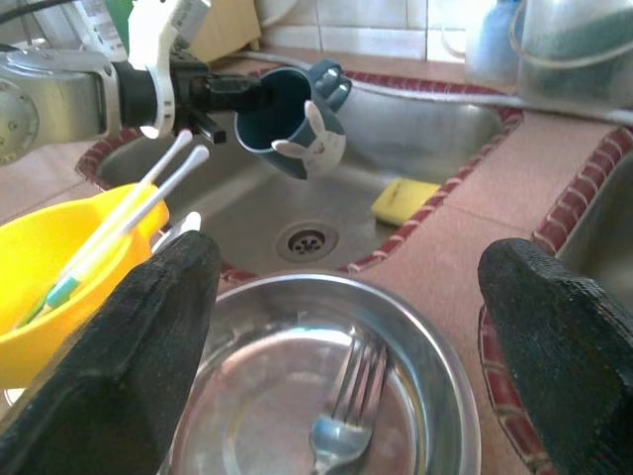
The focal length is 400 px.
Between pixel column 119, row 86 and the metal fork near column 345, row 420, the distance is 253 millimeters.
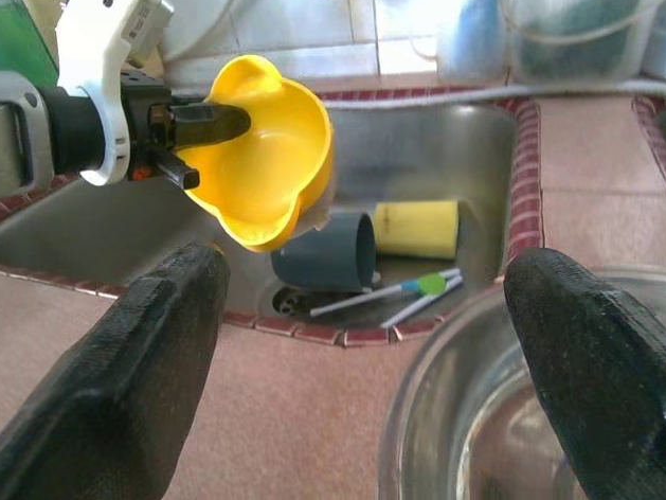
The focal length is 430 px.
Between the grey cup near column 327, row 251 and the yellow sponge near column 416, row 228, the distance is 116 millimeters.
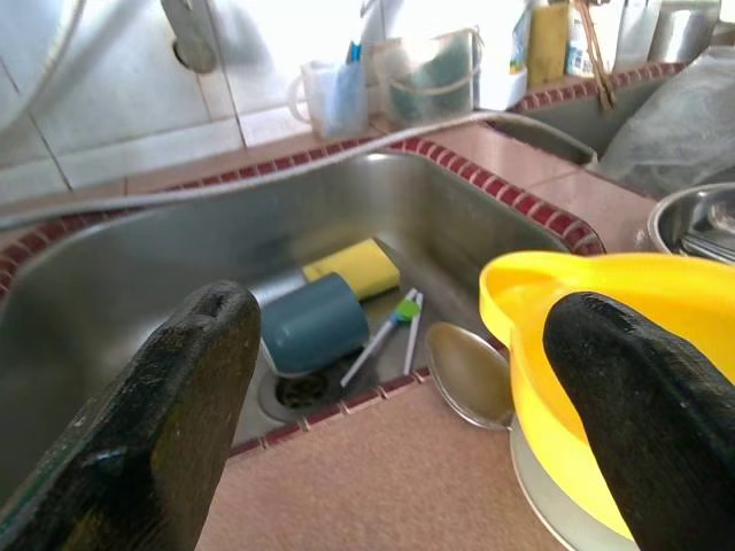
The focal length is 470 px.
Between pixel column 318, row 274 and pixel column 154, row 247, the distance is 171 millimeters.
